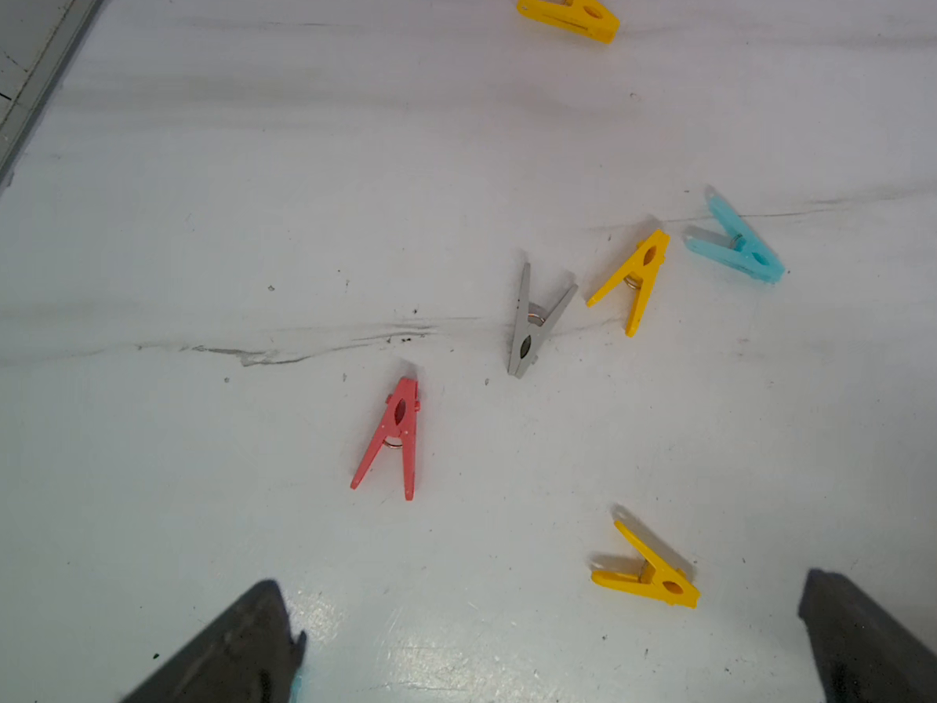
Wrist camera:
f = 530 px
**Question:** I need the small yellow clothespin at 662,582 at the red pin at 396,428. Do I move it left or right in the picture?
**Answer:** left

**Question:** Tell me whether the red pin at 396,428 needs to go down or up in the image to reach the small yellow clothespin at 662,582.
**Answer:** down

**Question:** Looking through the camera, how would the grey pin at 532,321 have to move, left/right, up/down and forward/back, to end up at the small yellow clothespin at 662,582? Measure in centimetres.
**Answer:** 6.7 cm to the right, 12.6 cm down and 0.7 cm back

